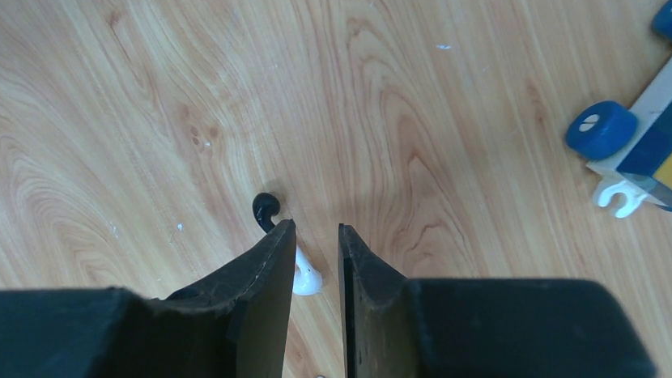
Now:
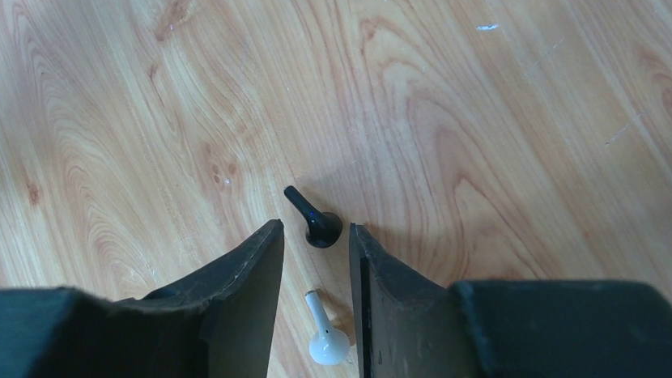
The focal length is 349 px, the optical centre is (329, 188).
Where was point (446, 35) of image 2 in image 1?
[414, 46]
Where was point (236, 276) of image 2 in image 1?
on the gripper
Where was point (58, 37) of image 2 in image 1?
out of view
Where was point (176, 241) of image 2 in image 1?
[144, 198]
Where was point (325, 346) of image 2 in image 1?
[305, 281]
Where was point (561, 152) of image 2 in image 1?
[478, 143]
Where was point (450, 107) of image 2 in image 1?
[412, 102]
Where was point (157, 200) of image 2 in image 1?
[120, 157]
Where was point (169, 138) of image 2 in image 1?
[137, 94]
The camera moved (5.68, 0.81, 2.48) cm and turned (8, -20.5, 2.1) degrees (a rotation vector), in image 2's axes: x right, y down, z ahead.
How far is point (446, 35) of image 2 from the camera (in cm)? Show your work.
In image 1: (414, 46)
Lens distortion: small
Without the rotation = (414, 46) rotated by (-8, 20.5, -2.1) degrees = (552, 77)
Parallax in x = 552 − 446 = 106 px
Pixels from centre = 552 − 329 = 223 px
Depth = (focal length × move right − pixels from centre × move ahead) / parallax = (349 × 5.68 − 223 × 2.48) / 106 = (1982.32 − 553.04) / 106 = 1429.28 / 106 = 13.5 cm
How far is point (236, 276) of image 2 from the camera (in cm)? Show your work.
In image 1: it moves with the camera, so can't triangulate
Estimated depth ≈ 8.6 cm
